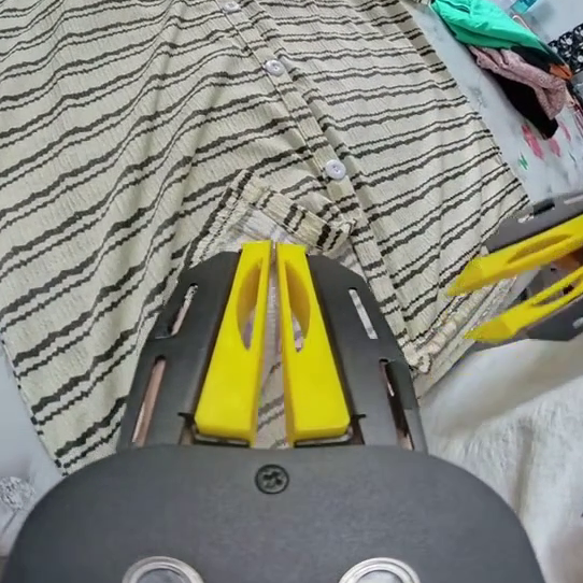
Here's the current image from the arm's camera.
[request] What's the depth of the surface at (443, 354) in this frame?
[reply] The surface at (443, 354) sits about 27.4 cm away.
[request] Depth to the surface at (403, 27), please.
[reply] The camera is 31.6 cm from the surface at (403, 27).
[request] What's the depth of the surface at (125, 16) in this frame?
[reply] 17.3 cm or so.
[request] How much distance separates the camera from the surface at (414, 47)?
[reply] I'd say 33.0 cm.
[request] Along the viewing direction, how far away is the surface at (189, 378)?
[reply] Estimated at 7.2 cm.
